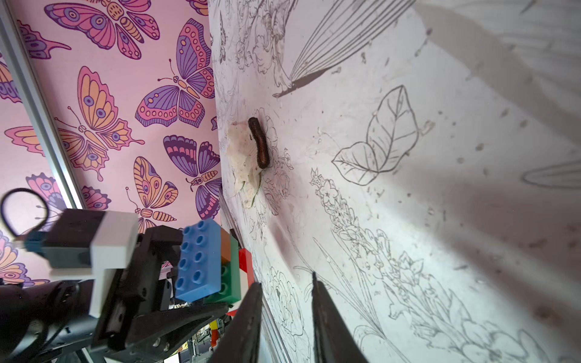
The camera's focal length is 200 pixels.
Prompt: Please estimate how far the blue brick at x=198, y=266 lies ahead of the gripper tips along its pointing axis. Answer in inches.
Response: 2.6in.

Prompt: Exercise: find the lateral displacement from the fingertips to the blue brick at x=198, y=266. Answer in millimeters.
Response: 78mm to the left.

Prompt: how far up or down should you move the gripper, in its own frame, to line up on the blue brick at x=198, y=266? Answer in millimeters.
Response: 58mm down.

